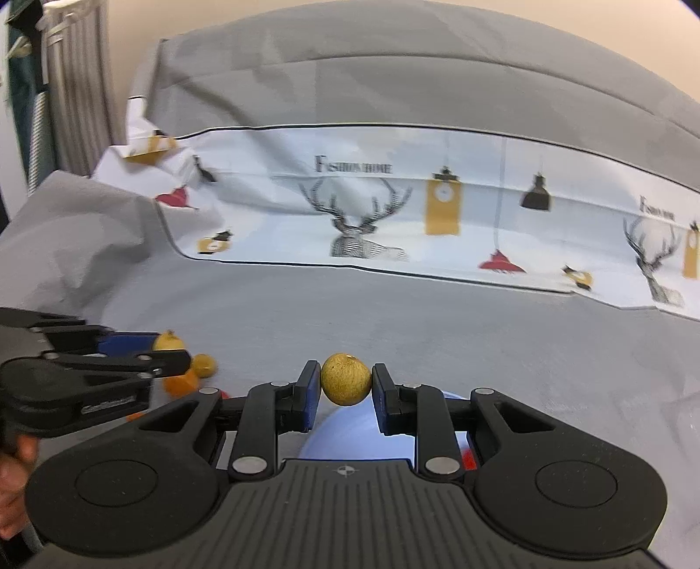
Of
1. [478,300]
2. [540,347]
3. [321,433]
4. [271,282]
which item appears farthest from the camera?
[271,282]

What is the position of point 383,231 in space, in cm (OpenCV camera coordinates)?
(6.2, -10.9, 55.6)

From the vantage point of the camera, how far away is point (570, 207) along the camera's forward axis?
1.550 feet

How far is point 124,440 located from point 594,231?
0.679 m

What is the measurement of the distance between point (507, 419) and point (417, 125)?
20.23 inches

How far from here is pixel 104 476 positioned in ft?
0.142

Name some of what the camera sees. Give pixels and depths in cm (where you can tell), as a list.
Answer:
- orange fruit (180, 382)
- light blue plate (350, 433): 28.1 cm

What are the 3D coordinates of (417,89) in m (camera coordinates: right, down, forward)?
(0.114, -0.336, 0.451)

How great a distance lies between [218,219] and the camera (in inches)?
22.80

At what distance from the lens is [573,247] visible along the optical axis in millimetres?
499

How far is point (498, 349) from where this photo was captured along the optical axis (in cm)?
36.3

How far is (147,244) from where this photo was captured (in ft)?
1.442

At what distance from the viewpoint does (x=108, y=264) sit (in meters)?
0.368

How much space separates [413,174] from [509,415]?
0.503 meters

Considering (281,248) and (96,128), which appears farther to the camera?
(96,128)

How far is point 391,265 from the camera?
0.487 m

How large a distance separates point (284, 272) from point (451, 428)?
43.2 cm
